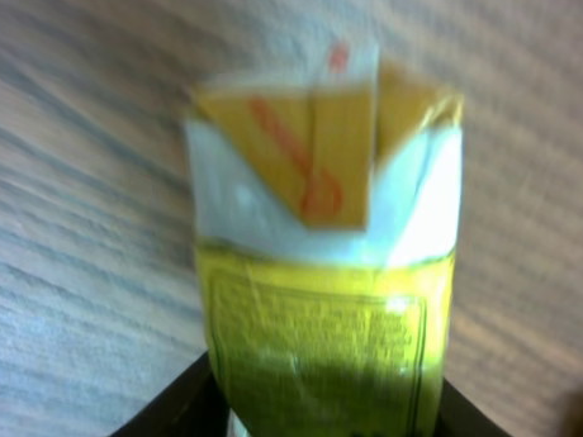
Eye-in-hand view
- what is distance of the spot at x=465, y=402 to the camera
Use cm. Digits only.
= 6.6
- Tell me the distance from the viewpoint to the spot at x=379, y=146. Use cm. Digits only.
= 6.0
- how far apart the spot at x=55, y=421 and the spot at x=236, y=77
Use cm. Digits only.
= 10.9
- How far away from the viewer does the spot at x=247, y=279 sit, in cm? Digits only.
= 6.5
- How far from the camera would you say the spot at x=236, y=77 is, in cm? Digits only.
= 10.1
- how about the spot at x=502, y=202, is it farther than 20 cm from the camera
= no
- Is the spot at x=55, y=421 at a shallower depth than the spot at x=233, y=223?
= no
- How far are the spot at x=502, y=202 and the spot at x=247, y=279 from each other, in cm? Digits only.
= 9.9
